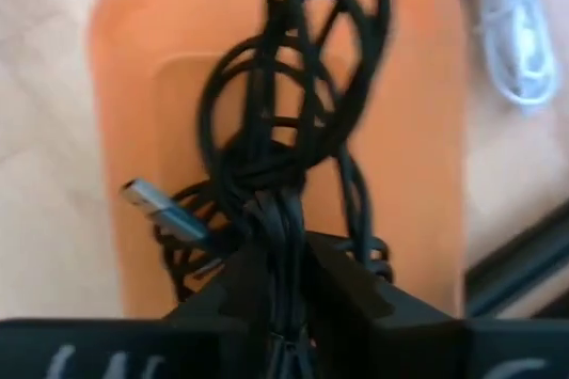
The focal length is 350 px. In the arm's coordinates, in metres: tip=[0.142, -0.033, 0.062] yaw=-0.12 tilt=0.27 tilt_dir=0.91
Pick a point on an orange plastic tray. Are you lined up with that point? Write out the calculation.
Orange plastic tray: at (162, 36)
Going straight down, the gripper lands at: (281, 246)
Gap right in the picture ≈ -0.041 m
Gap up in the picture ≈ 0.083 m
Picture right, in the arm's axes = (cos(yaw), sin(yaw)) = (cos(-0.12), sin(-0.12)) = (0.993, -0.120)
Picture up, in the arm's axes = (-sin(yaw), cos(yaw)) = (0.120, 0.993)
Move = gap right × picture right + gap up × picture up = -0.041 × (0.993, -0.120) + 0.083 × (0.120, 0.993) = (-0.031, 0.087) m
Goal = tip + move = (0.142, -0.033) + (-0.031, 0.087) = (0.111, 0.054) m
Length of the move = √((-0.031)² + 0.087²) = 0.092 m
Lined up (within 0.02 m)? 0.092 ≥ 0.02, so no
